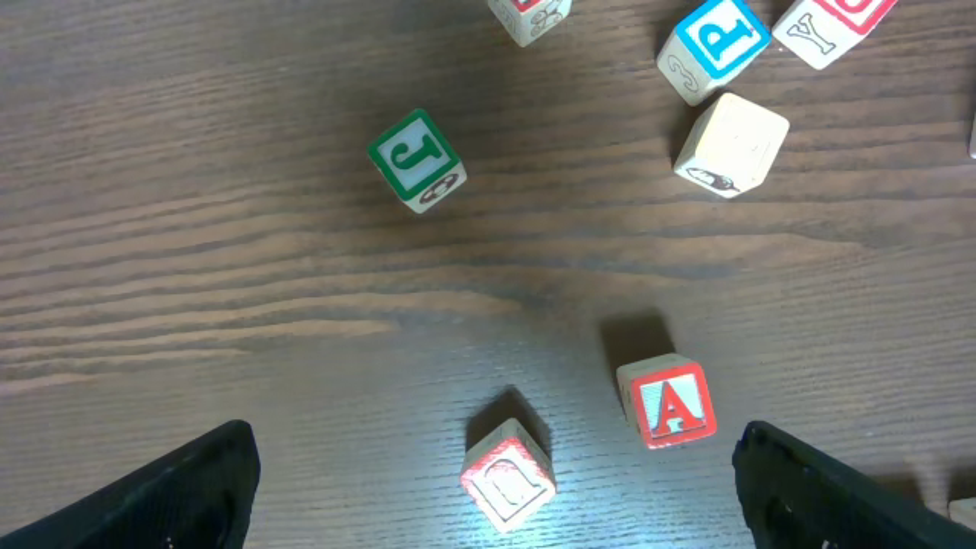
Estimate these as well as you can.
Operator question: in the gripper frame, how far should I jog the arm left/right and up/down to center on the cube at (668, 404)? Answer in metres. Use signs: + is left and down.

-0.072, 0.062

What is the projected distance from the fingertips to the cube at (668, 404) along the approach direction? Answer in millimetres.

85

